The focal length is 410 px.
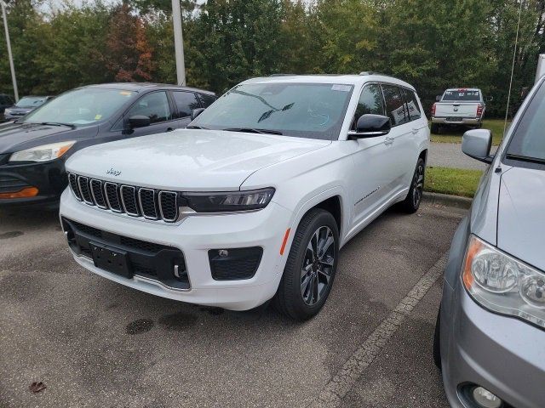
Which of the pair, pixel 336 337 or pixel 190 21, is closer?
pixel 336 337

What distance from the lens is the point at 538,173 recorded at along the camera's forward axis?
218cm

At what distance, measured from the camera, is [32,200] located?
4.49 metres

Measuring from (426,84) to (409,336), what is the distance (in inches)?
984

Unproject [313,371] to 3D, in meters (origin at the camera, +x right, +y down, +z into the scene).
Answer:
(0.24, 0.99, 2.43)

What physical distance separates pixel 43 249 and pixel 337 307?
3031 mm

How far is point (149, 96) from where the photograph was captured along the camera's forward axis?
5832mm

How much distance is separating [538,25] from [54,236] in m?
30.7

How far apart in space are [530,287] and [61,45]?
105 ft

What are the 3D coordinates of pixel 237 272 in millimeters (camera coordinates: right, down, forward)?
(-202, 391, 2359)

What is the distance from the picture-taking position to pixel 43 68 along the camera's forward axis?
30.0m

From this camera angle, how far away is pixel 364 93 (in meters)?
3.78

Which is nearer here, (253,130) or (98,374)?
(98,374)

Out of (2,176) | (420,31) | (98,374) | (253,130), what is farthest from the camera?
(420,31)

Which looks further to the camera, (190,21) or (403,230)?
(190,21)

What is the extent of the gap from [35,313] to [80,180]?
42.8 inches

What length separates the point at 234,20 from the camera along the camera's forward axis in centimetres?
2555

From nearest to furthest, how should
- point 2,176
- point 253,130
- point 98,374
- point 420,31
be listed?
point 98,374 → point 253,130 → point 2,176 → point 420,31

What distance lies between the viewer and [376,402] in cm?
220

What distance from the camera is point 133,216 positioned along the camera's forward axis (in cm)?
251

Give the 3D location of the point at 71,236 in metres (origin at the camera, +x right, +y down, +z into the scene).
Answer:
(-1.44, 0.24, 2.97)

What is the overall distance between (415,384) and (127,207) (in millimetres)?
1981

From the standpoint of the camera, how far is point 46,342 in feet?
8.86
